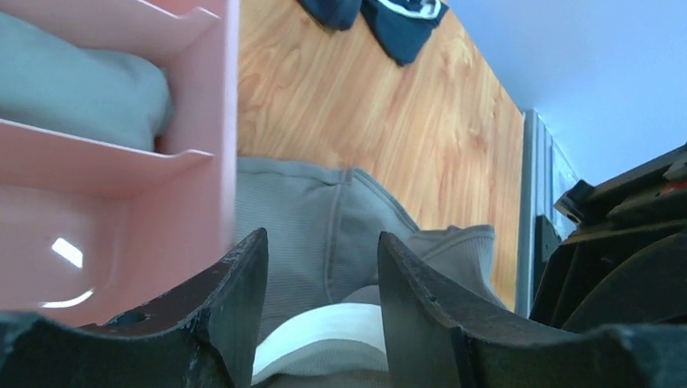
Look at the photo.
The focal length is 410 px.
What is the distance between the camera and the spot at pixel (x=361, y=59)?
A: 0.174 meters B: 0.369 meters C: 0.780 meters
B
How far apart, point to point, are the spot at pixel (x=273, y=15) and the spot at pixel (x=24, y=284)?
A: 0.431 meters B: 0.233 meters C: 0.126 meters D: 0.796 meters
B
Which is the far one, the spot at pixel (x=529, y=249) or the spot at pixel (x=273, y=15)?
A: the spot at pixel (x=273, y=15) B: the spot at pixel (x=529, y=249)
B
quick q: the spot at pixel (x=272, y=258) under 0.6 meters from the cam?
A: No B: Yes
B
What depth would a depth sensor at the camera report for the spot at pixel (x=573, y=96)?
A: 1.323 meters B: 0.340 meters C: 0.671 meters D: 2.608 meters
C
distance from camera to the spot at pixel (x=298, y=201)?
A: 0.512 meters B: 0.076 meters C: 0.271 meters D: 0.144 meters
C
The spot at pixel (x=24, y=284) is how far from the camera?
A: 0.156 meters B: 0.296 meters C: 0.561 meters
A
how far is the spot at pixel (x=529, y=249) from the spot at pixel (x=298, y=201) in real life
A: 0.775 meters B: 0.381 meters
B
